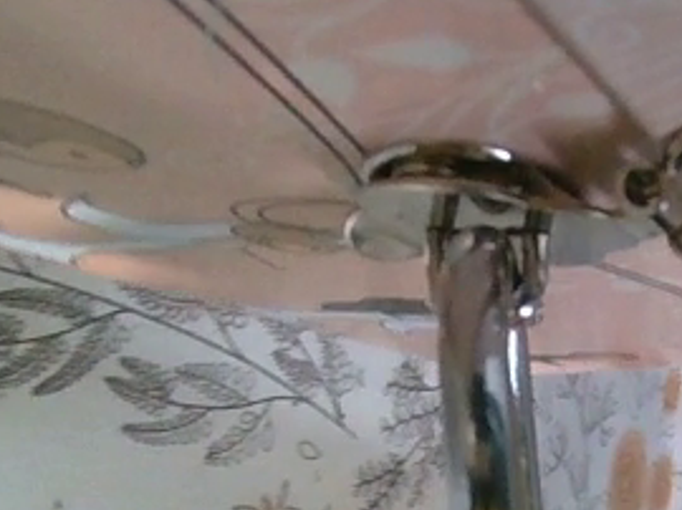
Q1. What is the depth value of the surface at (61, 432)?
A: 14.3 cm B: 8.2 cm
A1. A

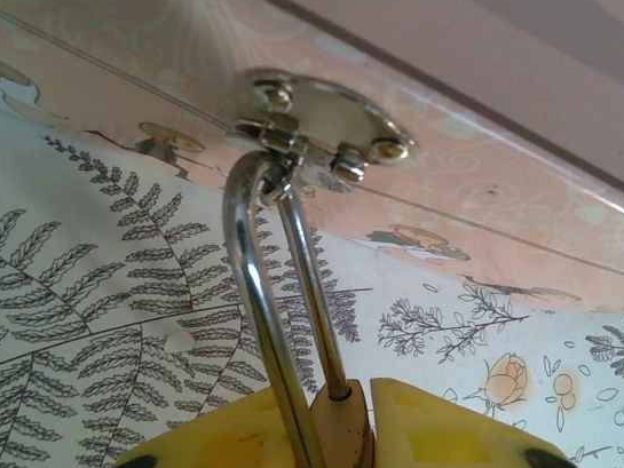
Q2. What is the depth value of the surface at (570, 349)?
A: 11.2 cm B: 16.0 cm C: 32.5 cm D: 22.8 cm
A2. B

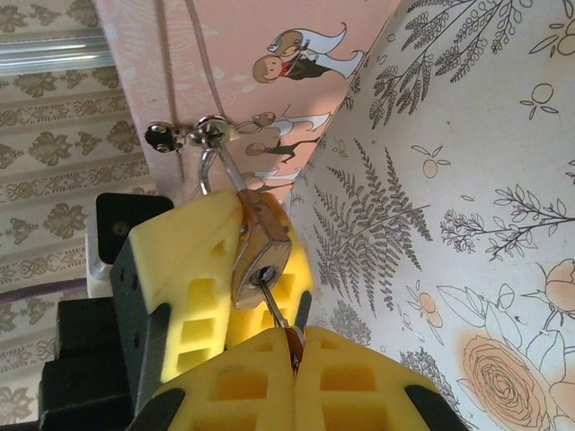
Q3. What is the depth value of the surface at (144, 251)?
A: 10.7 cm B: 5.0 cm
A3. A

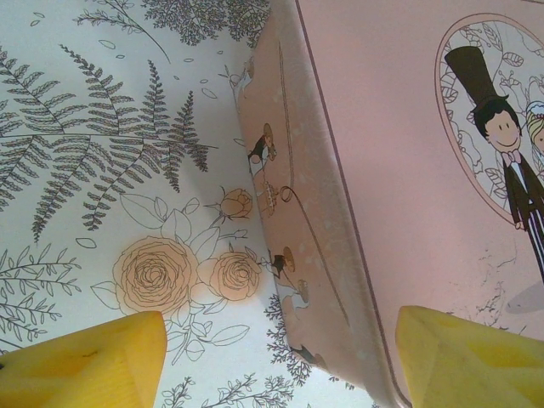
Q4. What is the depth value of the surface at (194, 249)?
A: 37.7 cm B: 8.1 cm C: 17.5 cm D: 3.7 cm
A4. C

